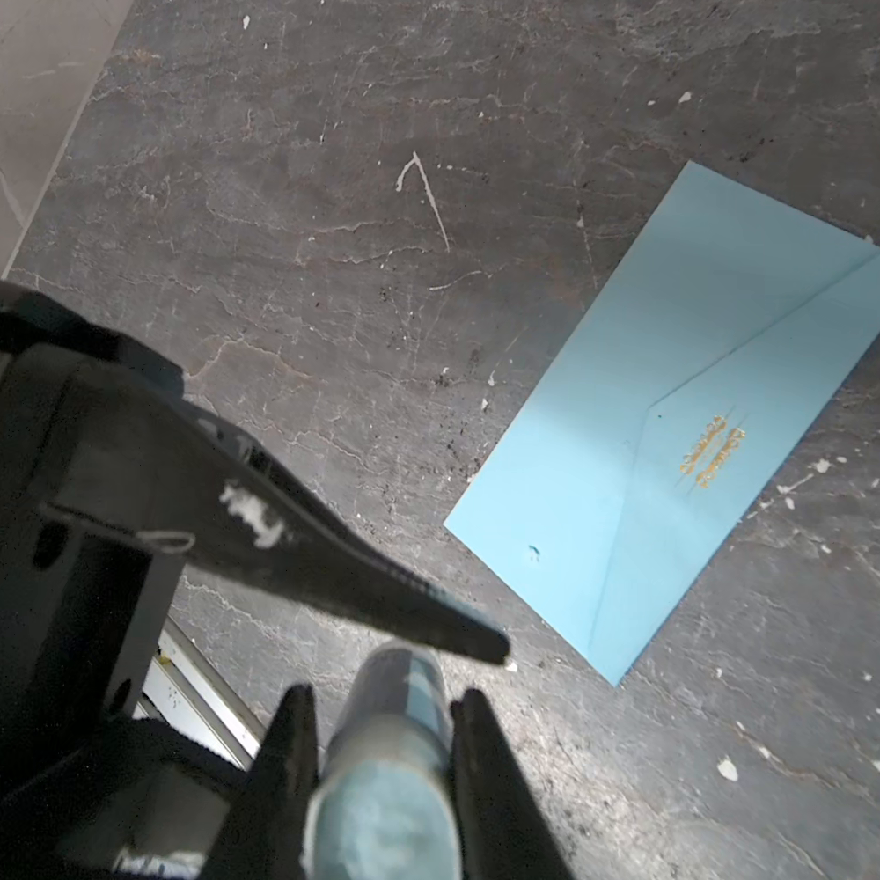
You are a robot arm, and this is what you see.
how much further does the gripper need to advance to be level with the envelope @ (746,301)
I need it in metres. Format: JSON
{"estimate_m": 0.203}
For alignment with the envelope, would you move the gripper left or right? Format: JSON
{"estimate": "right"}
